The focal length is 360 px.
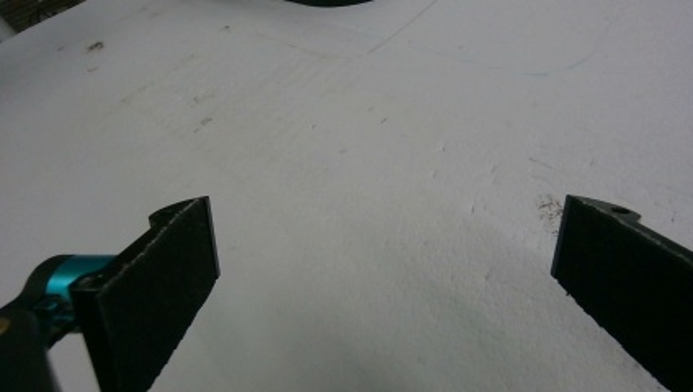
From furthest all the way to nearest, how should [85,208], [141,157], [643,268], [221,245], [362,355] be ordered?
[141,157] → [85,208] → [221,245] → [362,355] → [643,268]

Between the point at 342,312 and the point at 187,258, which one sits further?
the point at 342,312

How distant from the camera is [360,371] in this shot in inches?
5.18

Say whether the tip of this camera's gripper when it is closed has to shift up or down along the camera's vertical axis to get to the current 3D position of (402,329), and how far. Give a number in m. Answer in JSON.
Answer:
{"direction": "down", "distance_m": 0.046}

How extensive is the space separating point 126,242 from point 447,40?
0.25 metres

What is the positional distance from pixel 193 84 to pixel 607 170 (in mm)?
286

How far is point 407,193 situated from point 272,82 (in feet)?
0.49

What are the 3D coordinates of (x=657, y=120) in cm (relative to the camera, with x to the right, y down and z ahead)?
(15.7, -3.8, 17.7)

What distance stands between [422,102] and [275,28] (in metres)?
0.18

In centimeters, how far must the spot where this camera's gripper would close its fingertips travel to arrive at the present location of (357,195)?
7.2

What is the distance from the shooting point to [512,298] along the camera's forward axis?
0.451ft

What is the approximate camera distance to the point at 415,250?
158 mm

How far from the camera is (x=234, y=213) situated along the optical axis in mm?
192

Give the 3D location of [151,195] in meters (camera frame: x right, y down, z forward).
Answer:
(-0.118, 0.000, 0.214)

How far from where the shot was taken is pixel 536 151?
0.588ft

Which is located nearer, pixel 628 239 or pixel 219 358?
pixel 628 239

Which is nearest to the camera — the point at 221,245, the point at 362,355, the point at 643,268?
the point at 643,268

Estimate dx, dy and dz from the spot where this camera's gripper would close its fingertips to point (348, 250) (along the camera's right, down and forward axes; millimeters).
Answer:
(-8, 19, 52)

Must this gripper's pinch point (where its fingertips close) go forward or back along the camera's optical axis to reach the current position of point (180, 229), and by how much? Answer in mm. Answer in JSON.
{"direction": "back", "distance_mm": 35}

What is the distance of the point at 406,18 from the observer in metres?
0.29

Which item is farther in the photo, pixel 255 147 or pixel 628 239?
pixel 255 147

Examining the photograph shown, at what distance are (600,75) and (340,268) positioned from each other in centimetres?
18.7

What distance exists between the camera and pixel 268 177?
0.20 meters

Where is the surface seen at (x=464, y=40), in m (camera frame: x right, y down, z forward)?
(0.085, -0.111, 0.252)

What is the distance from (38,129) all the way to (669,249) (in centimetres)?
39.1

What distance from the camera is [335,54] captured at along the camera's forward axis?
0.27 metres

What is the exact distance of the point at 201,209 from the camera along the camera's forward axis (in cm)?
8.7
